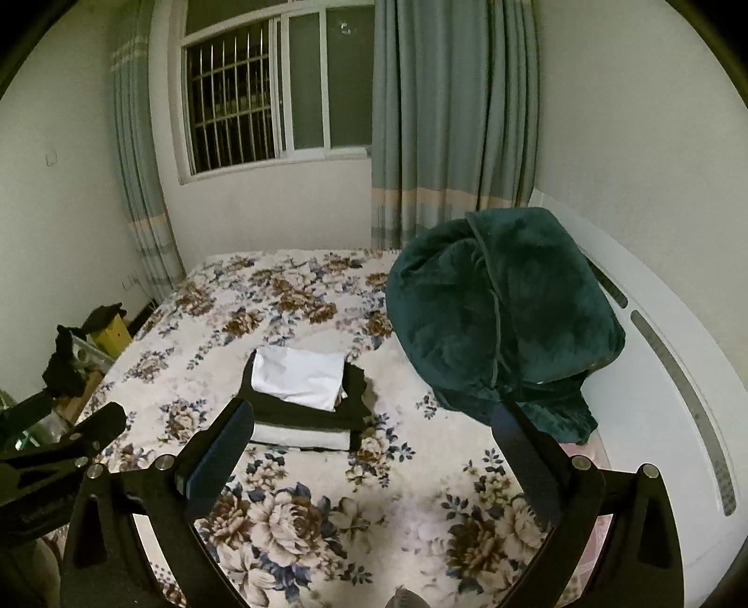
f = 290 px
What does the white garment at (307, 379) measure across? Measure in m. 0.204
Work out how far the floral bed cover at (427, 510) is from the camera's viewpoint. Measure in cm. 56.2
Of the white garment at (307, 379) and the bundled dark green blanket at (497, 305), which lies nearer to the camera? white garment
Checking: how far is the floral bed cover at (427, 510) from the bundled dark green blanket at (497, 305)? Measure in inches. 24.6
